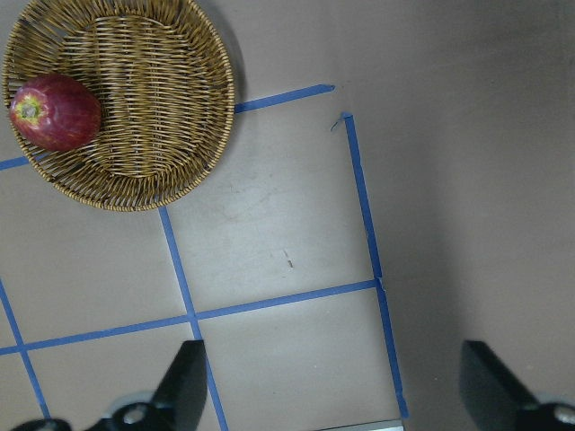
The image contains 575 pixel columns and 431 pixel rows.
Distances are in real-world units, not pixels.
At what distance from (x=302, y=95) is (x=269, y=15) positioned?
9.1 cm

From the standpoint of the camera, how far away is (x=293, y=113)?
47.2cm

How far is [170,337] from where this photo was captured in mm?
541

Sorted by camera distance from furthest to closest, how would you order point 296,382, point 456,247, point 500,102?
point 296,382 > point 456,247 > point 500,102

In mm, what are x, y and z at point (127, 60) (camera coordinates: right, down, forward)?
(-186, -171, 463)

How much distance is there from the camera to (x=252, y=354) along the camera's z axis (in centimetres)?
54.0

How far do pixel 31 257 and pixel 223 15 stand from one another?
0.38 meters

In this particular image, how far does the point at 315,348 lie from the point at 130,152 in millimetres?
329

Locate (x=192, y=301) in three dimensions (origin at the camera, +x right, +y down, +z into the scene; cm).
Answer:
(-12.9, 10.9, 52.8)

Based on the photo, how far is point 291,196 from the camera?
492 mm

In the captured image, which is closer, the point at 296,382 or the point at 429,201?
the point at 429,201

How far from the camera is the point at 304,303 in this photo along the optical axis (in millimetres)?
521

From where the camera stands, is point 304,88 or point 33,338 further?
point 33,338

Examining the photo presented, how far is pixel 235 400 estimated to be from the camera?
556mm

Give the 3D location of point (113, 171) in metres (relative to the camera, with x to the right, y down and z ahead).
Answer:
(-0.211, -0.051, 0.488)

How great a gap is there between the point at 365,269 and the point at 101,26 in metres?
0.41

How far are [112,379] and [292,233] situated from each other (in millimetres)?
316

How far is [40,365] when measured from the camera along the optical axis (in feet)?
1.83

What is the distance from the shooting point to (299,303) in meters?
0.52

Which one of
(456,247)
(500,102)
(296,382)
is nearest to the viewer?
(500,102)

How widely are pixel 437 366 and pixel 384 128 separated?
305 mm

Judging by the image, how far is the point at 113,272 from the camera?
0.52m

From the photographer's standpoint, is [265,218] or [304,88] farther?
[265,218]
